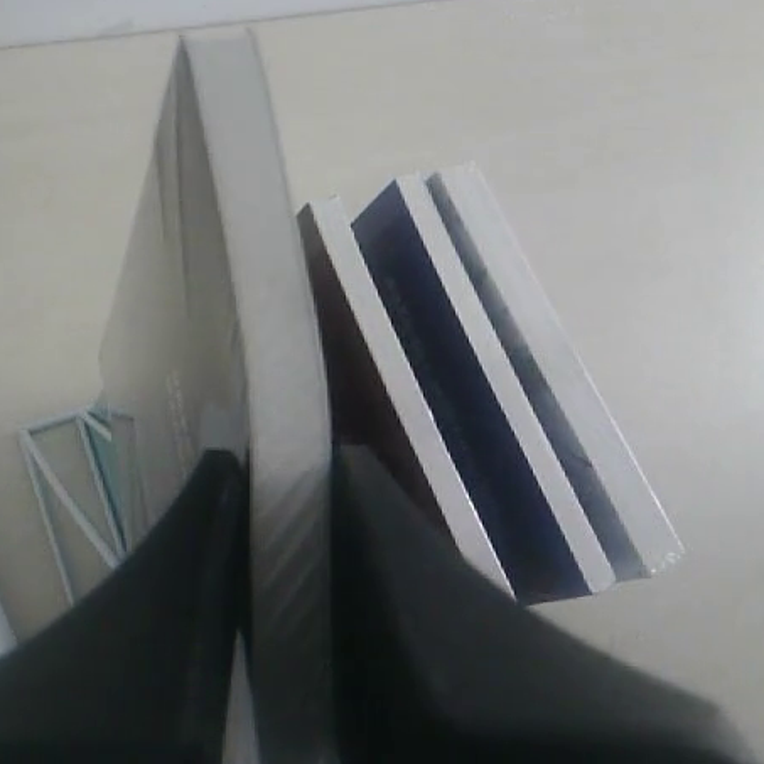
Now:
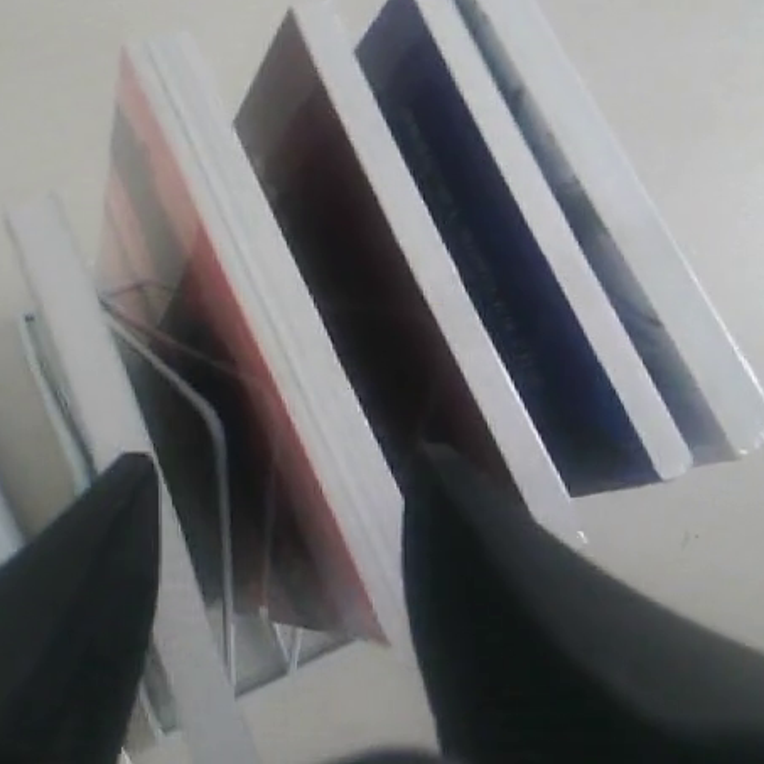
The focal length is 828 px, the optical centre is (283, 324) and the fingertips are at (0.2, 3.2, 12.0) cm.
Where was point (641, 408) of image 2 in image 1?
[576, 535]
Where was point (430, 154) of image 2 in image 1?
[409, 317]
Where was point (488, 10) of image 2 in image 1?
[457, 207]
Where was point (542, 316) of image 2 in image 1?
[496, 451]
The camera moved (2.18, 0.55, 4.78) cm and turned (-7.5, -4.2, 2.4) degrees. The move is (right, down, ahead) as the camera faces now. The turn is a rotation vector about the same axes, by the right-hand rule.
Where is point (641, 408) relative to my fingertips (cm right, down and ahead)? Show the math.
In image 1: (576, 535)
Lens distortion: small
With the camera's turn undone = (576, 535) rotated by (7.5, 4.2, -2.4) degrees = (645, 413)
Shift in y = 413 - 408 = 5 px, too small to triangulate
Depth ≈ 19.5 cm
Right of the camera = (x - centre x) · depth / focal length = (641 - 283) · 19.5 / 828 = 8.4 cm
Down from the camera = (y - centre y) · depth / focal length = (408 - 324) · 19.5 / 828 = 2.0 cm
Offset = (right, down, depth) - fingertips = (8.4, 2.0, 19.5) - (0.2, 3.2, 12.0) = (8.2, -1.2, 7.5) cm
Would closing now pinch that exact spot? no
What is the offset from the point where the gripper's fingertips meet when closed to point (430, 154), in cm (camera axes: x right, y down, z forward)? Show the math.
In image 1: (409, 317)
Lens distortion: small
With the camera's turn undone = (409, 317) rotated by (7.5, 4.2, -2.4) degrees = (471, 200)
Shift in y = 200 - 154 = 46 px
Pixels from centre = 200 - 324 = -124 px
Depth = (focal length · move down - pixels from centre · move ahead) / shift = (828 · 0.55 - (-124) · 4.78) / 46 = (455.4 - (-592.72)) / 46 = 1048.12 / 46 = 22.8 cm
Right of the camera = (x - centre x) · depth / focal length = (430 - 283) · 22.8 / 828 = 4.0 cm
Down from the camera = (y - centre y) · depth / focal length = (154 - 324) · 22.8 / 828 = -4.7 cm
Offset = (right, down, depth) - fingertips = (4.0, -4.7, 22.8) - (0.2, 3.2, 12.0) = (3.8, -7.9, 10.8) cm
Would closing now pinch that exact spot? no
